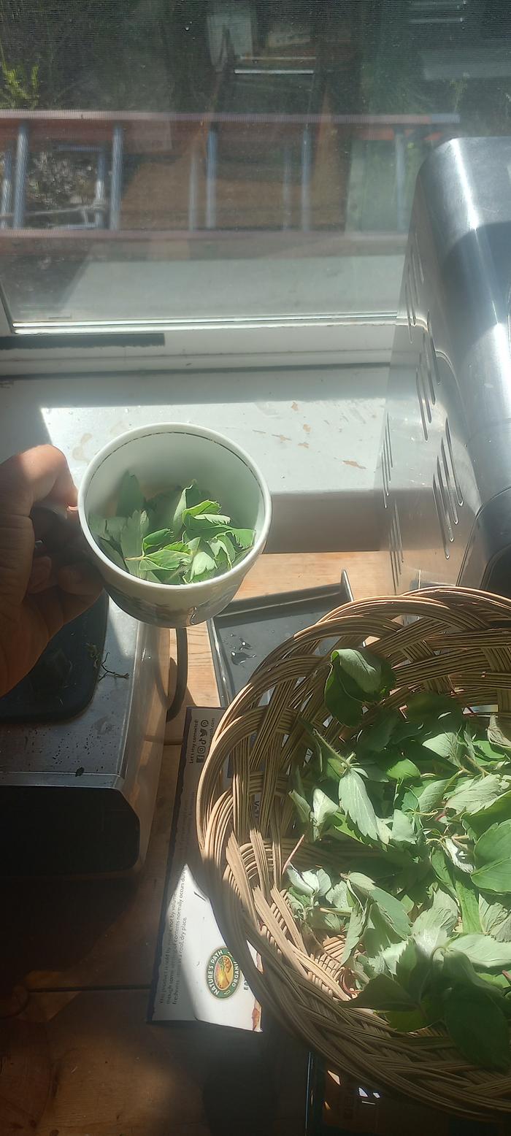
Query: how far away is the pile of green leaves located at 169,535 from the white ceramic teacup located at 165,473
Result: 4 cm
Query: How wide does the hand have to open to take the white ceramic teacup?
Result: 10 cm
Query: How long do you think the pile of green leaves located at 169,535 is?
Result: 8 cm
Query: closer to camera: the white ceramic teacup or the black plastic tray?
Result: the white ceramic teacup
